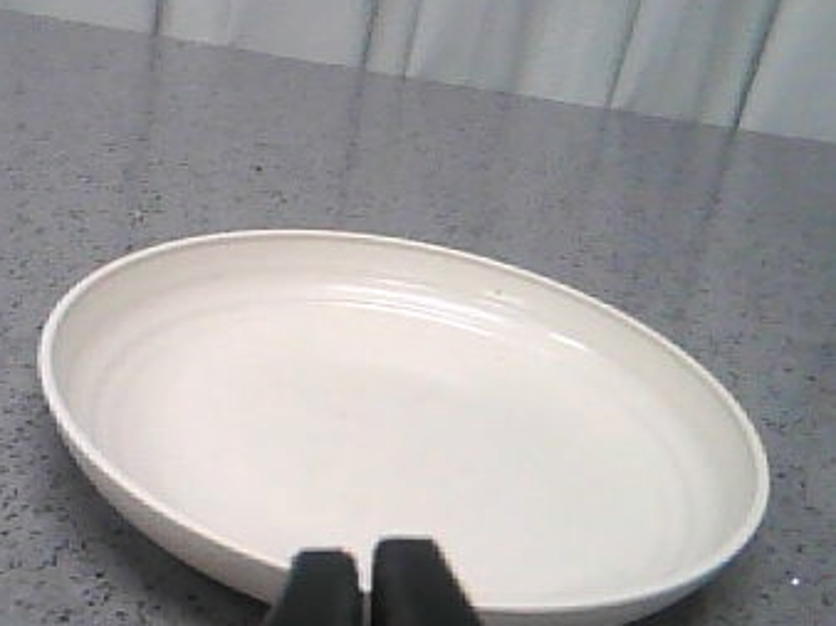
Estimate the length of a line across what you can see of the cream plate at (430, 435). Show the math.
True size ≈ 18.5 cm
Opposite edges: (37, 367), (768, 495)
Apparent size = √((768 − 37)² + (495 − 367)²) = 742 px
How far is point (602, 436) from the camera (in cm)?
36.2
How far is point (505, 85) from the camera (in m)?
0.771
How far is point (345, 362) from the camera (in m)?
0.379
